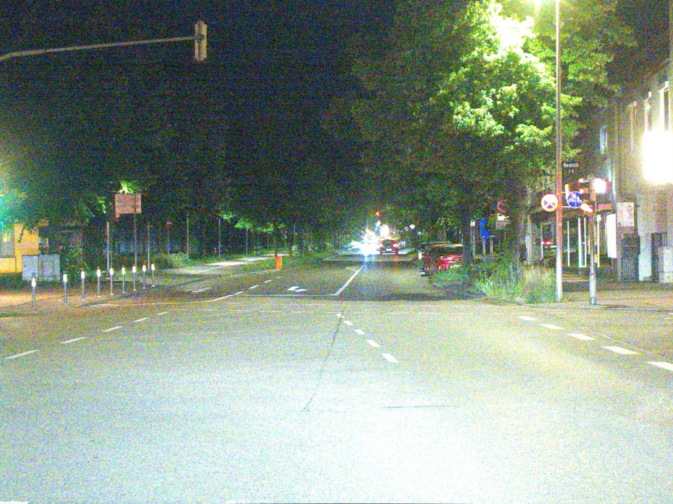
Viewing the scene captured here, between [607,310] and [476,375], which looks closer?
[476,375]

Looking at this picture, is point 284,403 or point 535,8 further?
point 535,8

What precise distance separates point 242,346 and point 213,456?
11.1 m

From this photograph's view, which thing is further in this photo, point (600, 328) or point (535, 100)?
point (535, 100)

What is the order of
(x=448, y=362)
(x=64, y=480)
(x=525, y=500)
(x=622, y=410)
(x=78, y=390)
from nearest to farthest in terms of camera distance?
(x=525, y=500), (x=64, y=480), (x=622, y=410), (x=78, y=390), (x=448, y=362)

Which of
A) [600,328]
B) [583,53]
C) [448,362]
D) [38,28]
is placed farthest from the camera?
[38,28]

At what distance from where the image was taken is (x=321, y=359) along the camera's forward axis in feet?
62.0

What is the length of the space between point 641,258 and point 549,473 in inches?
1667

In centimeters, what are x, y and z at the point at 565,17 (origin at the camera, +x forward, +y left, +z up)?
(3991, -633, 649)

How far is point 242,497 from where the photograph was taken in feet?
28.3

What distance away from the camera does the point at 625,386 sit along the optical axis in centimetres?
1549

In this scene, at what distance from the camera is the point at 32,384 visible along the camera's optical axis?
1510 cm

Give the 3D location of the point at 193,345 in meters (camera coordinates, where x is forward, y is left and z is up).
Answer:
(21.15, 2.09, -1.36)

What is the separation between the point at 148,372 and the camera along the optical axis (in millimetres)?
16515

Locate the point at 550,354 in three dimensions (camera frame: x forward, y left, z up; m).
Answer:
(20.28, -3.02, -1.44)

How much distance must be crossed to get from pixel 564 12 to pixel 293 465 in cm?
3190

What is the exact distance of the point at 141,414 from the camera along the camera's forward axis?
12.6m

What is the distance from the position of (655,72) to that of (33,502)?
42263mm

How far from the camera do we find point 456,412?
13.1 metres

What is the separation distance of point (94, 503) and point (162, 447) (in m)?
2.25

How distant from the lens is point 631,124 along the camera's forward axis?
5092 centimetres

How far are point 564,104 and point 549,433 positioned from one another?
28179 mm

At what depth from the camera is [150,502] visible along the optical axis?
8.44m
